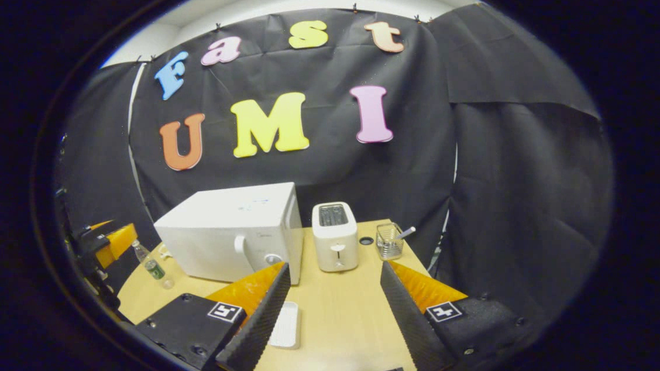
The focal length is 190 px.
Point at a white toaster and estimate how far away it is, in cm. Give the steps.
Position in the image: (333, 221)
Endpoints: (313, 239), (357, 234)
Size in pixels = √((357 - 313)² + (239 - 234)²) = 44 px
Actual size ≈ 11.9 cm
Distance = focal length × actual size / size in pixels = 190 × 11.9 / 44 = 51.4 cm
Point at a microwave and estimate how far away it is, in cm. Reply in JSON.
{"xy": [229, 231], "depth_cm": 38.5}
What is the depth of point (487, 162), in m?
0.59
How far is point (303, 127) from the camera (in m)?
0.79
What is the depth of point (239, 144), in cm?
78.6
